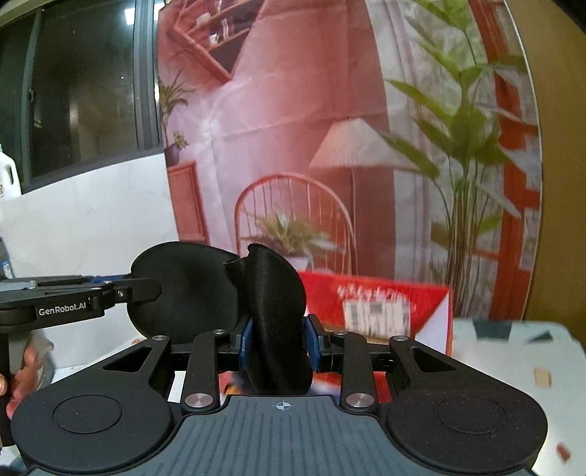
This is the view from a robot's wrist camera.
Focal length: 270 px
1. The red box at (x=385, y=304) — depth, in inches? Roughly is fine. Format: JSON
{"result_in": 18}
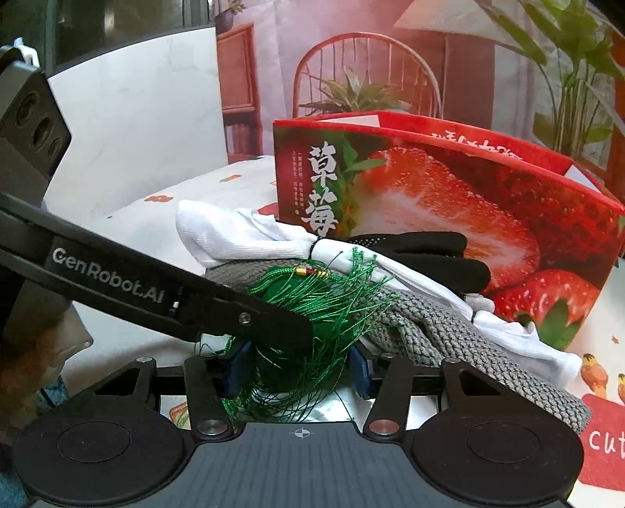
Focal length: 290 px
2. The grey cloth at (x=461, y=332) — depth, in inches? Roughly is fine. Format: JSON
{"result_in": 5}
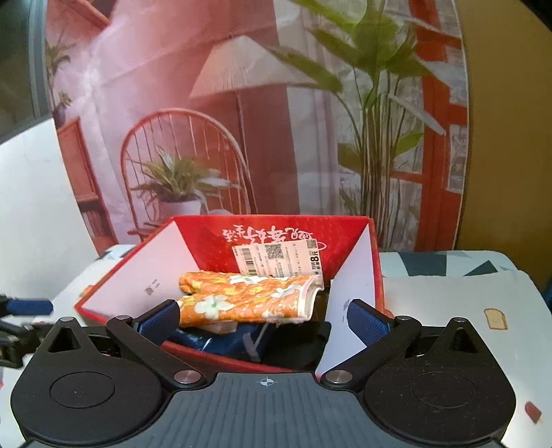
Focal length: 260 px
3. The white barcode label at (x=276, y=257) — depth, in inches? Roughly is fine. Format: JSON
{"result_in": 15}
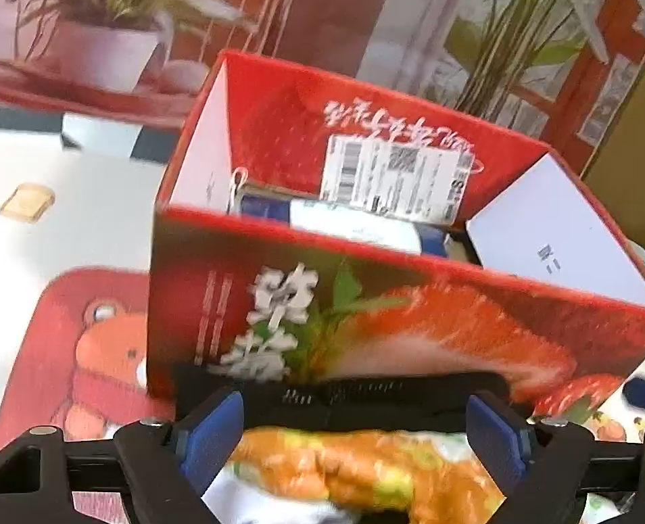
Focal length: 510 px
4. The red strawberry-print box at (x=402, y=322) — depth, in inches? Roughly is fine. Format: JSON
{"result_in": 9}
